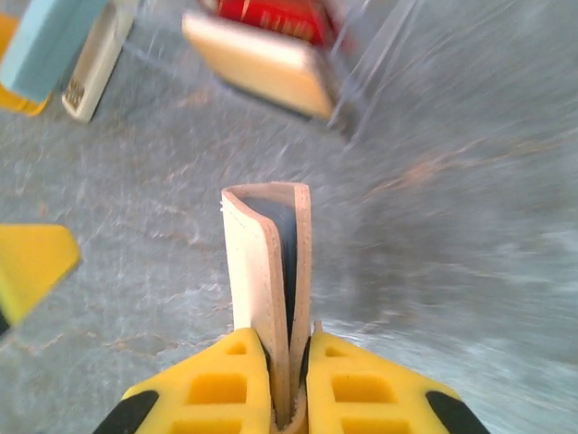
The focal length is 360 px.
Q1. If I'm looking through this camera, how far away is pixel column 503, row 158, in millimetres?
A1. 158

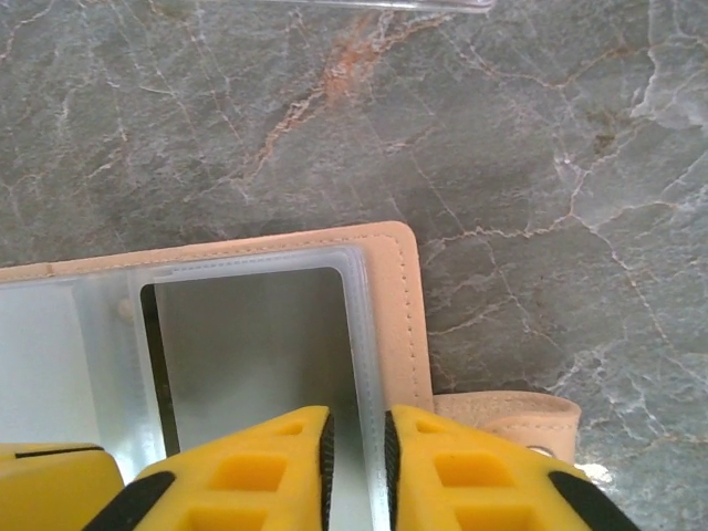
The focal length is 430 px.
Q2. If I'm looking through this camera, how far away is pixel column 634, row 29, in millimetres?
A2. 85

